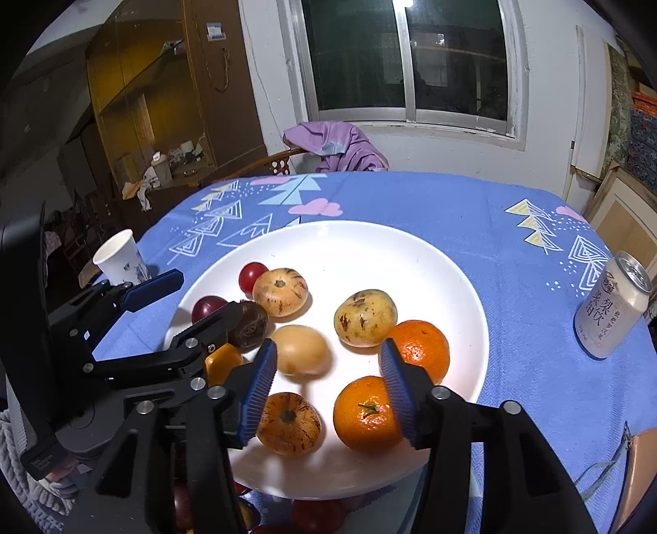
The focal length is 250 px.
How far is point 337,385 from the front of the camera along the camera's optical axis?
0.168 m

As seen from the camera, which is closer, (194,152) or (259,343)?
(259,343)

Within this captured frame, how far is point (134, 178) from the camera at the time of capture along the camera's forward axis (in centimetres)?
129.4

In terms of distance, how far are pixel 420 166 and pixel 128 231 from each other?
120.6cm

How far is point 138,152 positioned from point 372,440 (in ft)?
6.772

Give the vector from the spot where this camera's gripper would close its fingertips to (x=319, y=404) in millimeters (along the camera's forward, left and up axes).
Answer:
(29, 9, -49)

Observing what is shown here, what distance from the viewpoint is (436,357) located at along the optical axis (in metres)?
0.133

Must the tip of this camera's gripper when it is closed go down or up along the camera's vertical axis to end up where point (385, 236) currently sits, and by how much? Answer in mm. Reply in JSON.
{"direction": "up", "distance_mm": 81}

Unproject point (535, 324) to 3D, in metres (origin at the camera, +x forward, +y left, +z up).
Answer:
(0.177, -0.193, -0.041)

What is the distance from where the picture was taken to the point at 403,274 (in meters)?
0.232

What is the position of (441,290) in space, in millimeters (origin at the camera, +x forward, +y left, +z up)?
(201, -94, -9)

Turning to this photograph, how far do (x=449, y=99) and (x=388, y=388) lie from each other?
4.444ft

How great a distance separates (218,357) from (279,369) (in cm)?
4.2

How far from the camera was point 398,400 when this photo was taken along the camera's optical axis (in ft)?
0.291

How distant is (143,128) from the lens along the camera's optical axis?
1.191 metres

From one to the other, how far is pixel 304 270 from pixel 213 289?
96 millimetres

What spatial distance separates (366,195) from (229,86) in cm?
108.5

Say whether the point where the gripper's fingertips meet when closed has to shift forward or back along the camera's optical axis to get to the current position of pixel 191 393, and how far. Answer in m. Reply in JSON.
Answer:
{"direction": "back", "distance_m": 0.049}

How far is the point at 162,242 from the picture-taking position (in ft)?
1.270

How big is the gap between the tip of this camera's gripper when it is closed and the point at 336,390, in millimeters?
54

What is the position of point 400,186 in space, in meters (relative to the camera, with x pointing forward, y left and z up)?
(0.393, -0.117, 0.157)

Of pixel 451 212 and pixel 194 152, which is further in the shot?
pixel 194 152

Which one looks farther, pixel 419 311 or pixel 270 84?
pixel 270 84

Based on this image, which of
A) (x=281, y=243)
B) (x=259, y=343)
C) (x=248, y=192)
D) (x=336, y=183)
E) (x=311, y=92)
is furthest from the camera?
(x=311, y=92)

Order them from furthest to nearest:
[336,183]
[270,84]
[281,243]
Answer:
[270,84] → [336,183] → [281,243]

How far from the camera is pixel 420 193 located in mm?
371

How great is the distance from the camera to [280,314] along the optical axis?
0.663 feet
